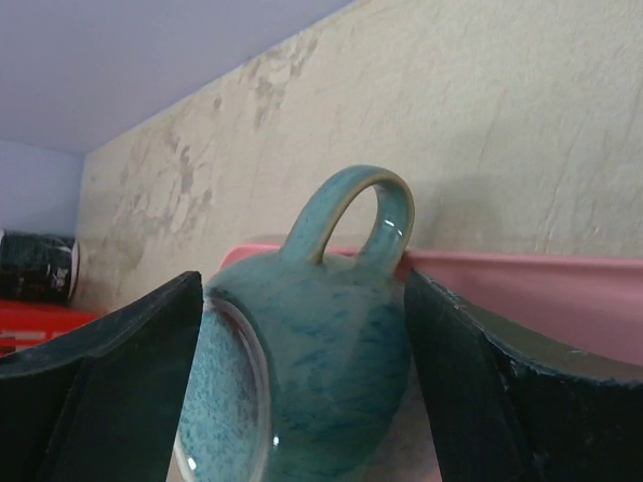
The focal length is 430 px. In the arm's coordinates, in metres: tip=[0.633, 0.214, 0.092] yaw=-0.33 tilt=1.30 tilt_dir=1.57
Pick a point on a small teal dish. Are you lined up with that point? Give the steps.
Small teal dish: at (298, 379)
Going straight down, the gripper lands at: (301, 280)
Gap right in the picture ≈ 0.019 m
Gap up in the picture ≈ -0.031 m
Picture right, in the arm's axes = (cos(yaw), sin(yaw)) = (cos(-0.33), sin(-0.33)) = (0.946, -0.324)
Picture up, in the arm's axes = (-sin(yaw), cos(yaw)) = (0.324, 0.946)
Move = gap right * picture right + gap up * picture up = 0.019 * (0.946, -0.324) + (-0.031) * (0.324, 0.946) = (0.008, -0.035) m
Target = tip + move = (0.633, 0.214) + (0.008, -0.035) = (0.641, 0.179) m
Distance to move = sqrt(0.008^2 + (-0.035)^2) = 0.036 m
Lined up (within 0.02 m)? 0.036 >= 0.02, so no
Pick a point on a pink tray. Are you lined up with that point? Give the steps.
Pink tray: at (581, 300)
Going straight down, the gripper lands at: (301, 280)
Gap right in the picture ≈ 0.067 m
Gap up in the picture ≈ -0.009 m
Picture right, in the arm's axes = (cos(yaw), sin(yaw)) = (cos(-0.33), sin(-0.33)) = (0.946, -0.324)
Picture up, in the arm's axes = (-sin(yaw), cos(yaw)) = (0.324, 0.946)
Move = gap right * picture right + gap up * picture up = 0.067 * (0.946, -0.324) + (-0.009) * (0.324, 0.946) = (0.060, -0.030) m
Target = tip + move = (0.633, 0.214) + (0.060, -0.030) = (0.693, 0.184) m
Distance to move = sqrt(0.060^2 + (-0.030)^2) = 0.067 m
Lined up (within 0.02 m)? 0.067 >= 0.02, so no
